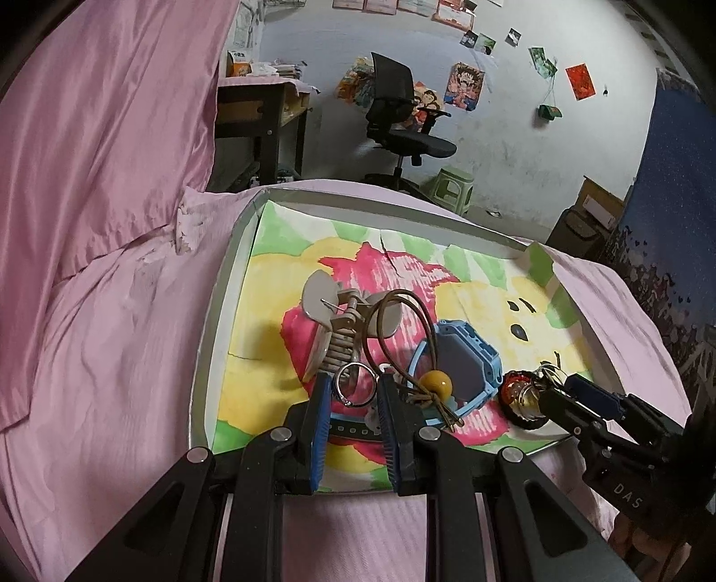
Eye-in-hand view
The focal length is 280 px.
Q1. which of point (190, 189) and point (551, 363) does the camera see from farther away
A1. The more distant is point (190, 189).

Q2. How far is point (372, 500) from me, looking through this camera (meters)?
A2. The camera is 0.11 meters from point (372, 500).

Q3. How far off is point (282, 442) from whoever took this picture (meters)?
A3. It's roughly 0.07 meters from the lens.

Q4. Point (315, 79) closer than 0.6 meters to the lens?
A4. no

Q5. So how far away from us is point (257, 151) in this picture (meters)?
A5. Around 1.62 meters.

Q6. what depth is point (354, 113) at
Report lengths in meters.
A6. About 1.52 meters.

Q7. What's the spatial distance between point (551, 363) and point (257, 151) (meters)?
A7. About 2.03 meters.

Q8. How much distance lies between point (190, 189) and point (354, 113), point to point (meters)?
A8. It comes to 1.54 meters.

